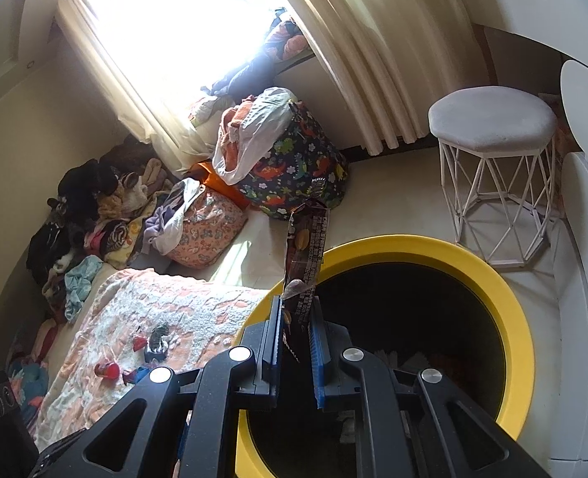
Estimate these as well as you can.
Farther one, the point at 124,232 or the dark snack wrapper @ 304,259? Reply in plain English.
Checking the point at 124,232 against the dark snack wrapper @ 304,259, the farther from the camera turns out to be the point at 124,232.
Compute the depth of the point at 493,301 in camera coordinates. (Unit: cm) Reply in plain English.
From the viewpoint of this photo, the point at 493,301 is 14.5 cm away.
Now determine: the point at 212,90 or the point at 101,351, which is farther from the camera? Reply in plain English.
Of the point at 212,90 and the point at 101,351, the one with the larger depth is the point at 212,90.
